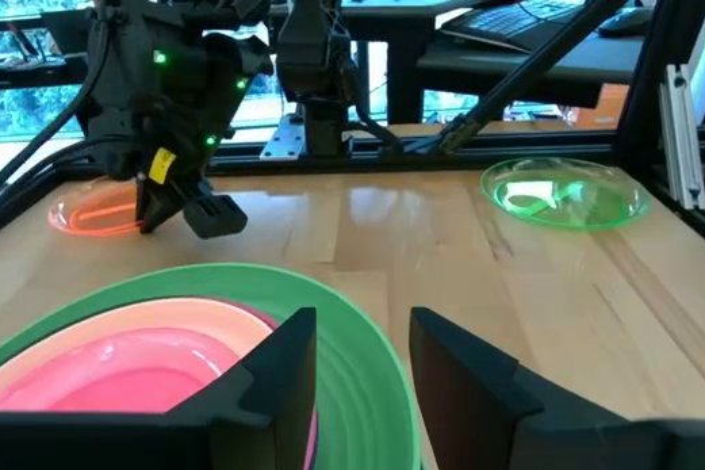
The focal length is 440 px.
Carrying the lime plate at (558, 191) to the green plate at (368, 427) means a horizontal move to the left in the frame.
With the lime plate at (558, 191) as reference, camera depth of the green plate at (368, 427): closer.
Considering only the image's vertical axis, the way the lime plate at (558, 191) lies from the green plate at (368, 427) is up.
